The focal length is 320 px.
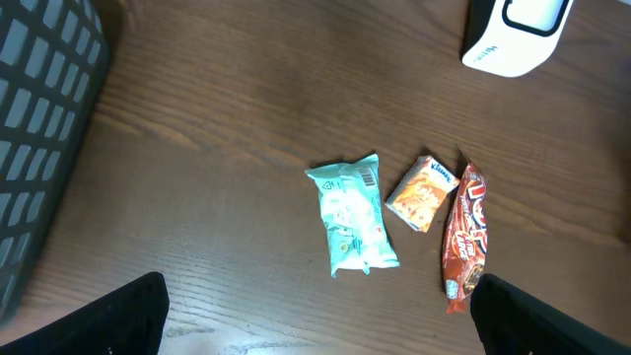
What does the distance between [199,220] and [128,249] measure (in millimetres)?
76

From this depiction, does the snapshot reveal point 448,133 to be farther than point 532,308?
Yes

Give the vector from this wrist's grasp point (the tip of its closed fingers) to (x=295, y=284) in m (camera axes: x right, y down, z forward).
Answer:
(-0.025, 0.084, 0.260)

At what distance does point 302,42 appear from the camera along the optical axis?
0.370m

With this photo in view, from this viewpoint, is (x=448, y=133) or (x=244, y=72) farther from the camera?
(x=448, y=133)

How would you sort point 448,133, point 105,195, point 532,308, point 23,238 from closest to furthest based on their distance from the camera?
point 532,308 → point 23,238 → point 105,195 → point 448,133

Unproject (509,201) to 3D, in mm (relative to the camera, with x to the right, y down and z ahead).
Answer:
(244, 30, 407)

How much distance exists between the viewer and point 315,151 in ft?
1.201

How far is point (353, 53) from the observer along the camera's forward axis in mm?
380

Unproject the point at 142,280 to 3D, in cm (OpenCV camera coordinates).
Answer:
(-4.9, 2.8, 8.8)

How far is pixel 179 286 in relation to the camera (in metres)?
0.334

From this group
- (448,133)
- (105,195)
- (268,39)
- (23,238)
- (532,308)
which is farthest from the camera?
(448,133)

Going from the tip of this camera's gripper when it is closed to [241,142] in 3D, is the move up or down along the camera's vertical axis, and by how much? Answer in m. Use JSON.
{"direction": "up", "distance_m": 0.073}

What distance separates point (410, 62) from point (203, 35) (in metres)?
0.244

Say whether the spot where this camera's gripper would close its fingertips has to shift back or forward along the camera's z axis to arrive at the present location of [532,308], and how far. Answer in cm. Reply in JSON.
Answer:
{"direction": "back", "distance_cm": 2.4}

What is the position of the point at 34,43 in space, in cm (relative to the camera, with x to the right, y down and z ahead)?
(-18.5, -8.7, 20.6)

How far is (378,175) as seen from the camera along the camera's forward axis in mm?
376

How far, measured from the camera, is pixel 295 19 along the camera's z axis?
37.0 centimetres

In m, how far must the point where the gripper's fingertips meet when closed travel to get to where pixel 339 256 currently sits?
0.257

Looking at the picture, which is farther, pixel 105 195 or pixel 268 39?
pixel 268 39

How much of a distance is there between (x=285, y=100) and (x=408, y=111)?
5.88 inches

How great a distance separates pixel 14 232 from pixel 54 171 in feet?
0.196

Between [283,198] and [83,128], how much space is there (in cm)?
21.4

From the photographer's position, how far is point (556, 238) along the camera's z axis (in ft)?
1.367

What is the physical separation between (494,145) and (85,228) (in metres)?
0.478

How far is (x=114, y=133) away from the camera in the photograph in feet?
1.084

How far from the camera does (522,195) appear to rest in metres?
0.411
